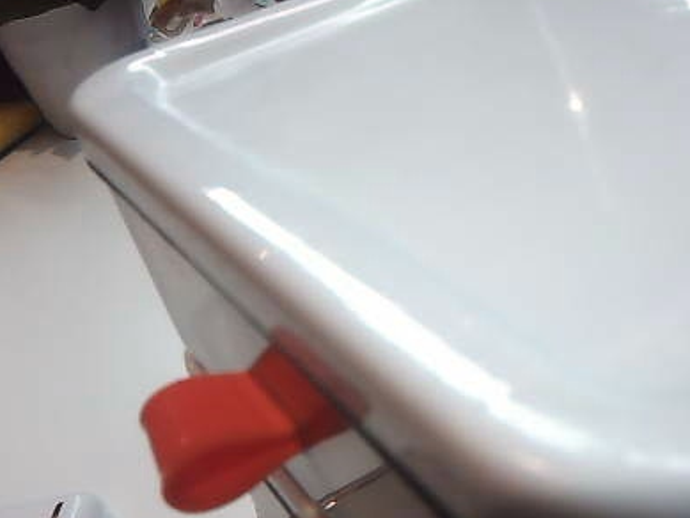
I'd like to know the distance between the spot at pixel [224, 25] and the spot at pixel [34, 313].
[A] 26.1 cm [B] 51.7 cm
B

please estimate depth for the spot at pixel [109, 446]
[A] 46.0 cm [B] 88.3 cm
A

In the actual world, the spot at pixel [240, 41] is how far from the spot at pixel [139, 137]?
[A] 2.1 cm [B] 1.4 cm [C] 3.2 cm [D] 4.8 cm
C

